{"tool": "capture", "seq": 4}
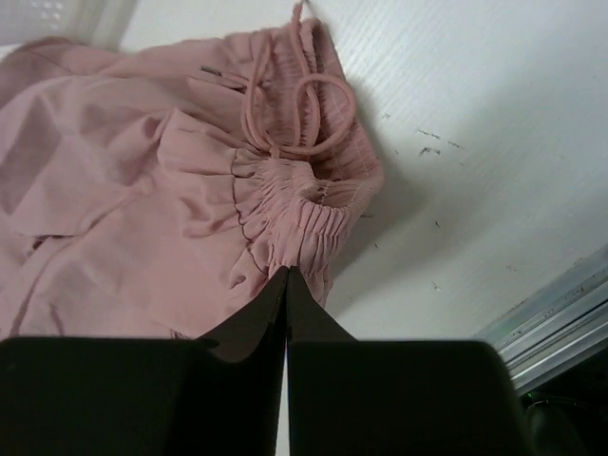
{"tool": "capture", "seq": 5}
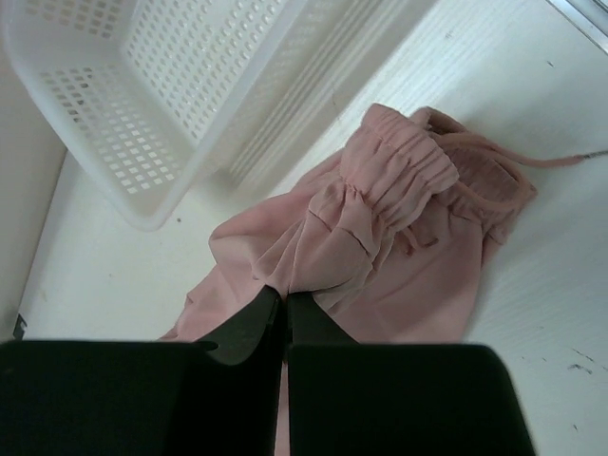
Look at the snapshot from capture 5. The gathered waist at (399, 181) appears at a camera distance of 14.0 centimeters.
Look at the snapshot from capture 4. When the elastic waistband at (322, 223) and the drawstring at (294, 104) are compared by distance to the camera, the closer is the elastic waistband.
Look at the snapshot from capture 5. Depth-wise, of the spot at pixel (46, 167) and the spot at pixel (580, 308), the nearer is the spot at pixel (580, 308).
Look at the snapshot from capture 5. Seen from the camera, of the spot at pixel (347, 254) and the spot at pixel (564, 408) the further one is the spot at pixel (564, 408).
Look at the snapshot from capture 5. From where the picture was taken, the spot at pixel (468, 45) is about 26.1 centimeters away.
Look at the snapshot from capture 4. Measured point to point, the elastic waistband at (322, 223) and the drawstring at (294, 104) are 13.3 centimeters apart.
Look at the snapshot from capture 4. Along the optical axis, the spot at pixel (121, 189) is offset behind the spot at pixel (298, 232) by 17.0 centimeters.
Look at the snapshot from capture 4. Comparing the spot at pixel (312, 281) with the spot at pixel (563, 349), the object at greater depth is the spot at pixel (563, 349).
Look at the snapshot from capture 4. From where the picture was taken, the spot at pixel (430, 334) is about 30.7 centimeters away.
